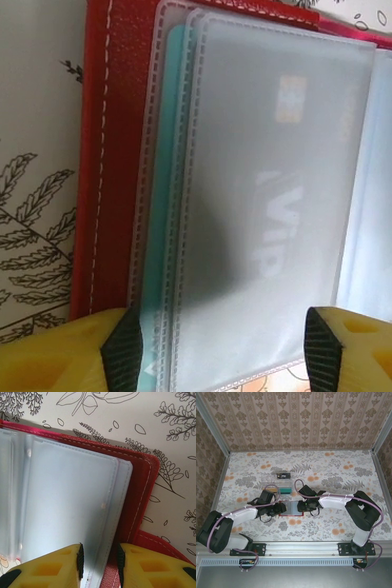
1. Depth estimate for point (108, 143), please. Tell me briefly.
That's 80 millimeters.
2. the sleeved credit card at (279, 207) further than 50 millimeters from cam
Yes
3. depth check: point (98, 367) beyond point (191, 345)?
No
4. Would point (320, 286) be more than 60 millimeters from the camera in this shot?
Yes
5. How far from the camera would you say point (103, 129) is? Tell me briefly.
Roughly 79 millimeters.
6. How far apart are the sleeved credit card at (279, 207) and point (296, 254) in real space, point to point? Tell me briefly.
About 17 millimeters apart.
